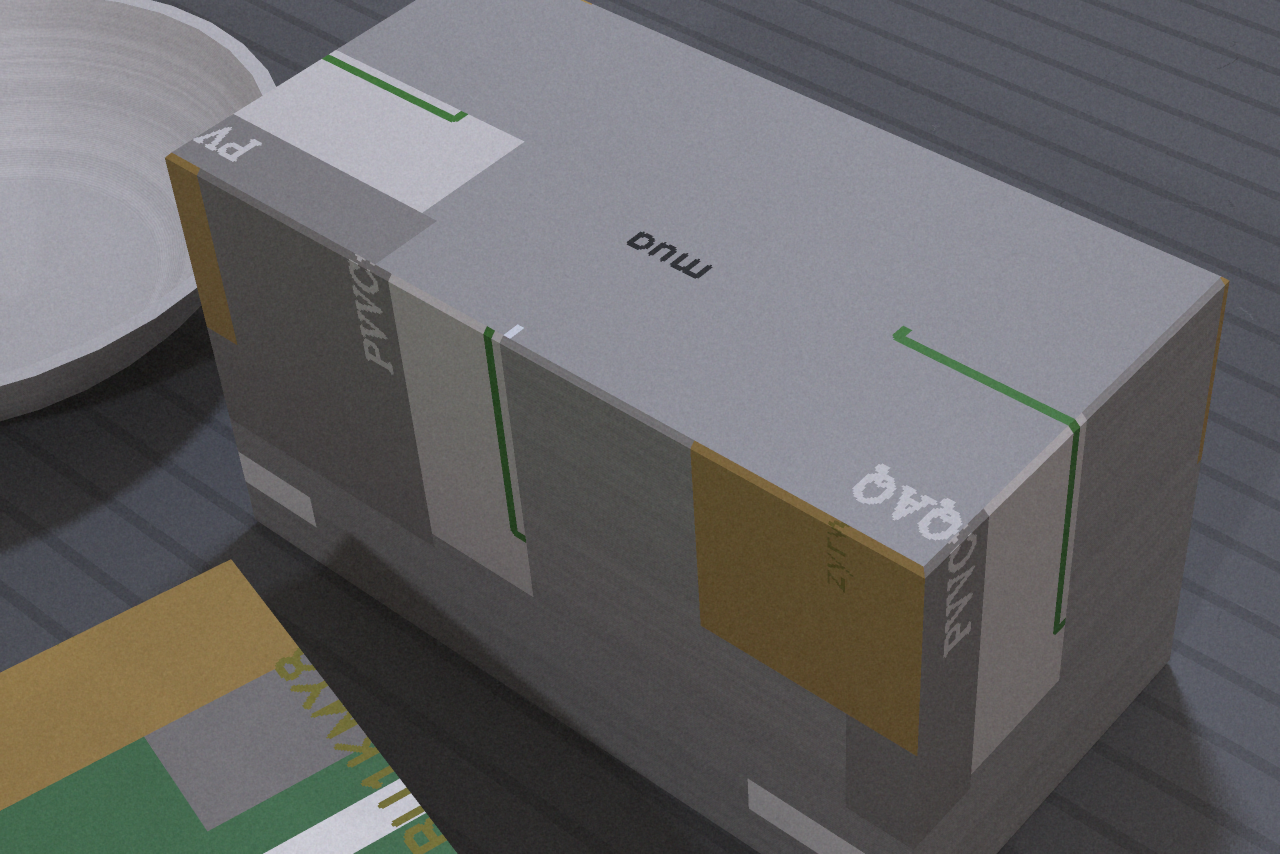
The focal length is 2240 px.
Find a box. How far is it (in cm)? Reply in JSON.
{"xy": [709, 414], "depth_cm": 26.9}
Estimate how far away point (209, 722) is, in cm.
28.9
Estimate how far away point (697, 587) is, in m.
0.283
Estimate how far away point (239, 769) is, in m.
0.283
